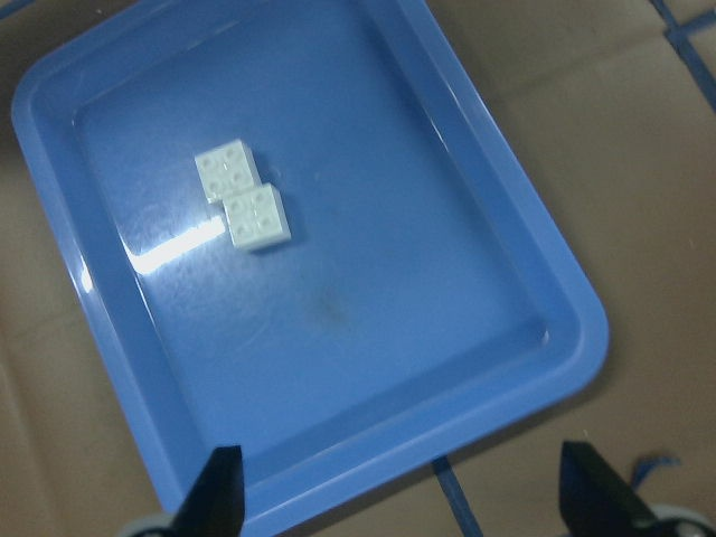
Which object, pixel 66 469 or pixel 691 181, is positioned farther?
pixel 66 469

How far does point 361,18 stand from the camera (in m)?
0.342

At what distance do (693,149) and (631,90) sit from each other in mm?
50

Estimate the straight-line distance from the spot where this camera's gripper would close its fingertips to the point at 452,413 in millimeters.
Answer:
129

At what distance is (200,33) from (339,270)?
192 millimetres

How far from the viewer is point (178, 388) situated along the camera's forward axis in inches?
12.93

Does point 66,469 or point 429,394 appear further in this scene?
point 66,469

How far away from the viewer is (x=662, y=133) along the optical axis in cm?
30.6

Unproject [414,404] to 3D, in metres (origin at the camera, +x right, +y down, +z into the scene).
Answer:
(0.032, 0.080, 0.307)

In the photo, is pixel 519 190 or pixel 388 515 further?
pixel 388 515

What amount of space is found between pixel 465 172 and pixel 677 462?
0.199 metres

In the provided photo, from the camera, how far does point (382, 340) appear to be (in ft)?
1.031

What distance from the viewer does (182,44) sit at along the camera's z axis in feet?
1.176

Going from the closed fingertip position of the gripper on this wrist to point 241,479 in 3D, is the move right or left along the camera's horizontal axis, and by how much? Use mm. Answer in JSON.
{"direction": "left", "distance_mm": 45}

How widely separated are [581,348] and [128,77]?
0.340 metres

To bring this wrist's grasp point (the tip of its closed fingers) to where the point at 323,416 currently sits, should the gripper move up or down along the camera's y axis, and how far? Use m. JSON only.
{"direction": "down", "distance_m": 0.032}

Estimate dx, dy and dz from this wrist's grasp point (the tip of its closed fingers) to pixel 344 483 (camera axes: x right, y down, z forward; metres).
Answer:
(-0.021, 0.058, 0.120)

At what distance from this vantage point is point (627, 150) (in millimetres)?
308

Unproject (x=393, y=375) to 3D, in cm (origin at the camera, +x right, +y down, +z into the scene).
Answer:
(2.0, 6.4, 31.1)

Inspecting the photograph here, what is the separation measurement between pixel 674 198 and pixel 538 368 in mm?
129

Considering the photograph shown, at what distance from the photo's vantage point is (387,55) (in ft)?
1.102

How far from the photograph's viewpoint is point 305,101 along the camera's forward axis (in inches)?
13.43

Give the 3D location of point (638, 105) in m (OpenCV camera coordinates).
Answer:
(0.166, -0.097, 0.310)

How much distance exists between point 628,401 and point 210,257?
0.864ft

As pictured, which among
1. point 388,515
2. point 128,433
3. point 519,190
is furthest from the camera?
point 128,433

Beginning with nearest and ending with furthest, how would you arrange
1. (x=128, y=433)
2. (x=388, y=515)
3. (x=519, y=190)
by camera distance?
(x=519, y=190) → (x=388, y=515) → (x=128, y=433)

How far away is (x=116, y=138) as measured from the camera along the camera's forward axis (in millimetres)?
359
